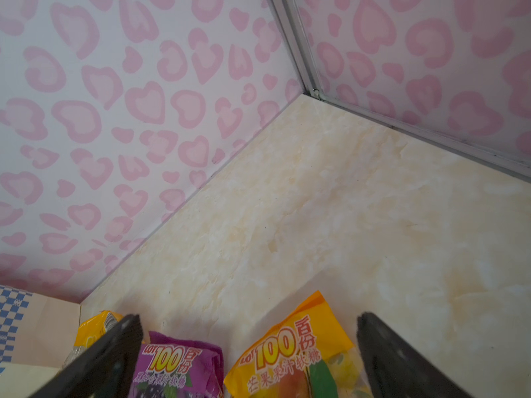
Does a push to the left in the image carry the purple packet near (180, 366) away from or toward the large yellow packet near (303, 361)?
Away from
In the picture, if the purple packet near (180, 366) slid a little to the left, would the sideways gap between the purple packet near (180, 366) and the large yellow packet near (303, 361) widen?
Yes
